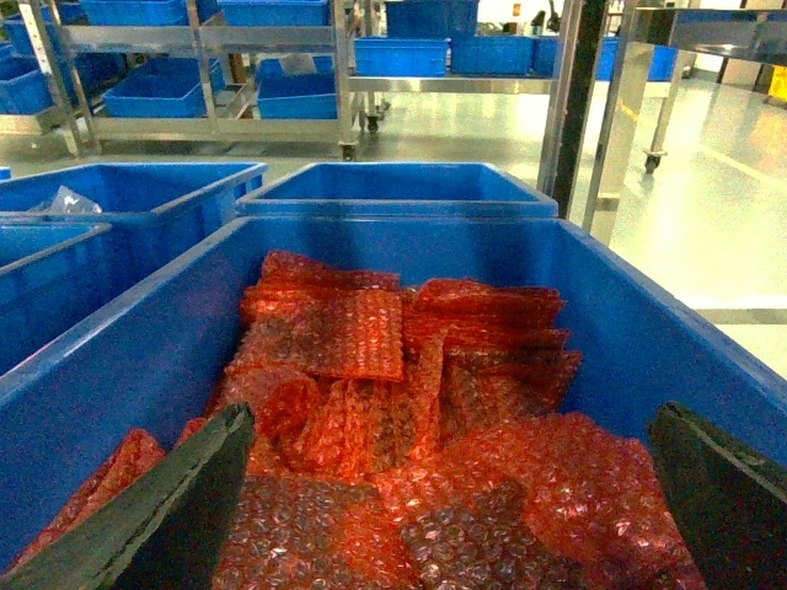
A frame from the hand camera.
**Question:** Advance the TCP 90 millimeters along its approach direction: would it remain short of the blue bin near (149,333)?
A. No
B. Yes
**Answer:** B

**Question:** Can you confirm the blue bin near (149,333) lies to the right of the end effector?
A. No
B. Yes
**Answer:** A

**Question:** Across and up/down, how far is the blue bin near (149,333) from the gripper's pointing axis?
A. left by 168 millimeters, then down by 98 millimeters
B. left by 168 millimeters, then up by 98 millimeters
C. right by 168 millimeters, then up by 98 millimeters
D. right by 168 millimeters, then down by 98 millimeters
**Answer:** A

